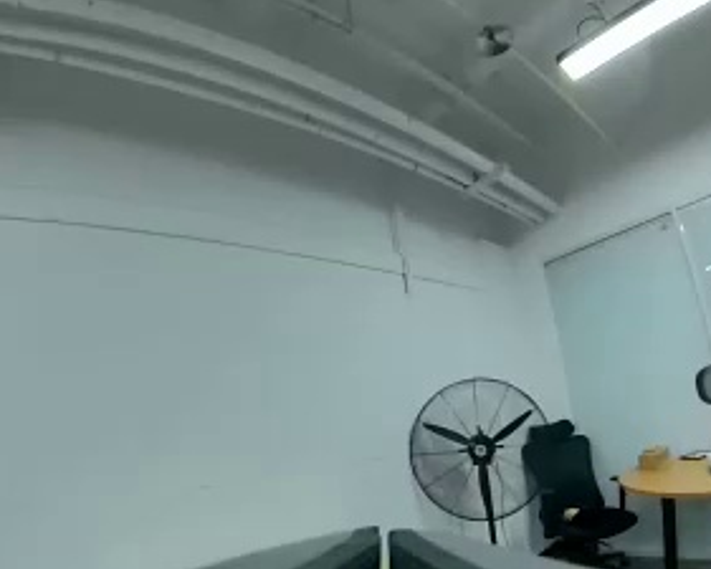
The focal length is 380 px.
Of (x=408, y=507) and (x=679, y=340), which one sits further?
(x=679, y=340)

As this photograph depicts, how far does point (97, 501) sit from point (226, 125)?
2061mm

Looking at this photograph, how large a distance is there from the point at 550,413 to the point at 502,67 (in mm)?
2896

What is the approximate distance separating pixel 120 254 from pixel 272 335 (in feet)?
2.613

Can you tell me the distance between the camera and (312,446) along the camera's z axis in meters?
1.721

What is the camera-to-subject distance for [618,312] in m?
2.518

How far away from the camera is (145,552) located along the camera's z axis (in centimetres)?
116.6

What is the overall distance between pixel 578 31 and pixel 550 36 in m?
0.207

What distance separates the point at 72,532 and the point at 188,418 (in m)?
0.644

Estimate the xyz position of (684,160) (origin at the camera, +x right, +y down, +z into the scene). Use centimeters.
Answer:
(241.4, -101.0, 226.1)

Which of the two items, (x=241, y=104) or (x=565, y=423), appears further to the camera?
(x=565, y=423)

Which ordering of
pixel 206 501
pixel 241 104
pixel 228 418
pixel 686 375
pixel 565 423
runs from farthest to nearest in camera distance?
pixel 565 423
pixel 686 375
pixel 241 104
pixel 228 418
pixel 206 501

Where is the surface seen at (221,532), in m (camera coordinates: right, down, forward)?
(-0.575, 1.010, 1.345)

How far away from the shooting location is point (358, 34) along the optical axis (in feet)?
6.781

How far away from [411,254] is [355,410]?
3.919 feet

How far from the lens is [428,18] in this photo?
249.9cm

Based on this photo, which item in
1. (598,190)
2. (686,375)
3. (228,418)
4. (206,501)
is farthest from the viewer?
(598,190)

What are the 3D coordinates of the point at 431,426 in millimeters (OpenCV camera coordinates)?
(424, 795, 2015)

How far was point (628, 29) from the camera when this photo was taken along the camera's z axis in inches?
59.60

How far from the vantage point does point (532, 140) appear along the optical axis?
349.5 centimetres

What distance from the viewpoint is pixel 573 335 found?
9.142 feet

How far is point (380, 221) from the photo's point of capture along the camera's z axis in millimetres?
2600

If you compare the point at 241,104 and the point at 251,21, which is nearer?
the point at 241,104
